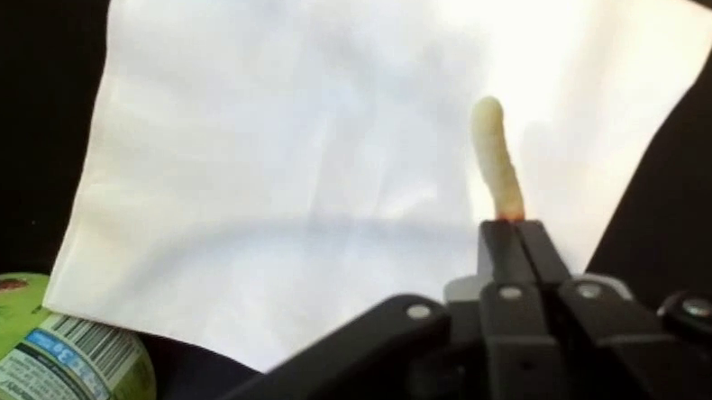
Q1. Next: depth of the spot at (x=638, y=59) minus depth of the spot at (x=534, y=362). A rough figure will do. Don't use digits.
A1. Nine centimetres

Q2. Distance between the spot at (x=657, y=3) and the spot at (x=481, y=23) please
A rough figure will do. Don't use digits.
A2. Five centimetres

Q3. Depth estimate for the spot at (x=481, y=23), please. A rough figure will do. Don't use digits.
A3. Nineteen centimetres

